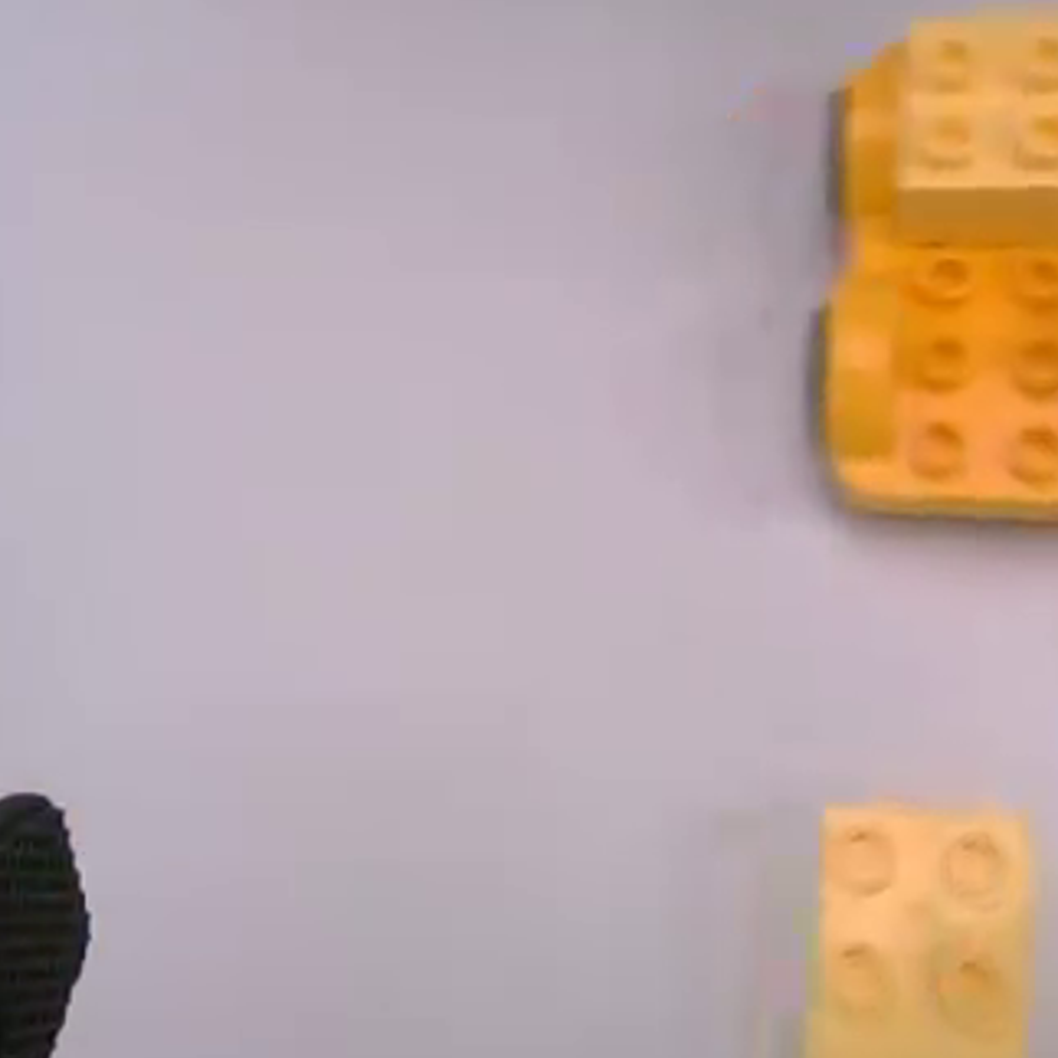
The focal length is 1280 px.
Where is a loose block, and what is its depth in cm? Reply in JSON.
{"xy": [918, 977], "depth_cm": 18.1}
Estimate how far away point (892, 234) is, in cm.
23.2
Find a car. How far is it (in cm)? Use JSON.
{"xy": [1000, 299], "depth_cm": 22.3}
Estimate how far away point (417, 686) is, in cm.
23.7
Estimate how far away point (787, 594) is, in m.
0.230
